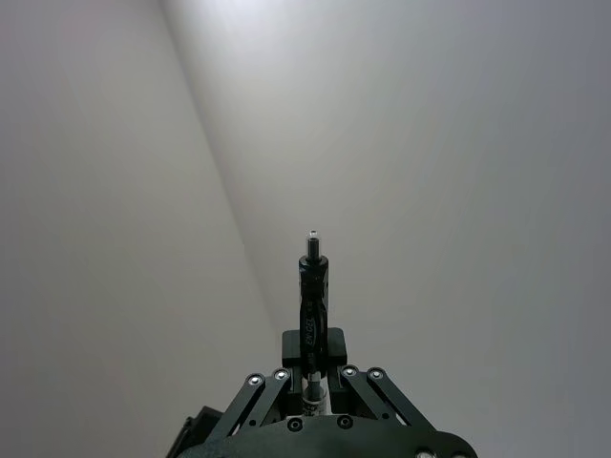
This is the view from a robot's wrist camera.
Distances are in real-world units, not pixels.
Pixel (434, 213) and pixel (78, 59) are seventy-one centimetres apart.
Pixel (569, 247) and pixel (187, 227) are sixty-nine centimetres apart.
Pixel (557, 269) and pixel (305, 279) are twenty-eight centimetres apart.
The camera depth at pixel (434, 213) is forty centimetres.
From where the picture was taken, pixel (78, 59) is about seventy-one centimetres away.
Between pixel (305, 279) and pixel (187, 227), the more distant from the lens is pixel (187, 227).
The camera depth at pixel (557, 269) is thirty-two centimetres.
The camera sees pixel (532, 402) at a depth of thirty-seven centimetres.
